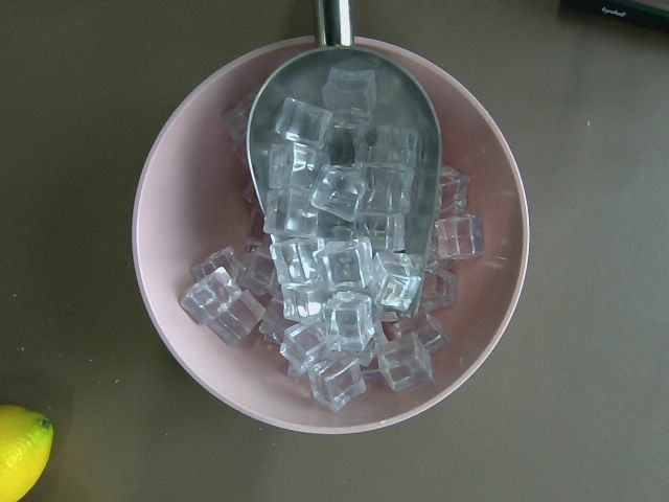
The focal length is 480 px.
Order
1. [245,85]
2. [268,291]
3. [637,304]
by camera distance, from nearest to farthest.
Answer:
[245,85]
[268,291]
[637,304]

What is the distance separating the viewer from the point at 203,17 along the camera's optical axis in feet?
1.135

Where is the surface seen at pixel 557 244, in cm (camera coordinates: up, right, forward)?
(0.4, 15.3, 33.4)

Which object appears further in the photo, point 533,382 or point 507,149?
point 533,382

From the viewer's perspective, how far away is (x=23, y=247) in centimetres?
35.4

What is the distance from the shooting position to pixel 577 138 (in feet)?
1.092

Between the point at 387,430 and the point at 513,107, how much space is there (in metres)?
0.243

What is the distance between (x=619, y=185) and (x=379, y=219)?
0.627 ft

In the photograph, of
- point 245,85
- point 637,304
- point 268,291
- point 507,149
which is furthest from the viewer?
point 637,304

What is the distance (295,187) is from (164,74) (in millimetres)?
167

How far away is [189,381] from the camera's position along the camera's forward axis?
349 mm

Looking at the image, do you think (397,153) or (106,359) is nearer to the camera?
(397,153)

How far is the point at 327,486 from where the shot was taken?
0.344 metres

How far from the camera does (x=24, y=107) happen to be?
0.353 meters

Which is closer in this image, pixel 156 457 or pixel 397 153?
pixel 397 153

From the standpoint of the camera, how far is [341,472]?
0.344 meters

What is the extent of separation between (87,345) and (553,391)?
33.4cm

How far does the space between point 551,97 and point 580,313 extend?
0.150 meters

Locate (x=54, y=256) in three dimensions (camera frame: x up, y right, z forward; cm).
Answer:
(-0.5, -20.5, 35.3)

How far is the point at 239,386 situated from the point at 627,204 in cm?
28.2

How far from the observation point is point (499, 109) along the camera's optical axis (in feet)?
1.102

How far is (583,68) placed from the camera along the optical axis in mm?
332

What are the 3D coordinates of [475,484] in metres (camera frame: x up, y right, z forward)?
(-0.165, 0.098, 0.339)
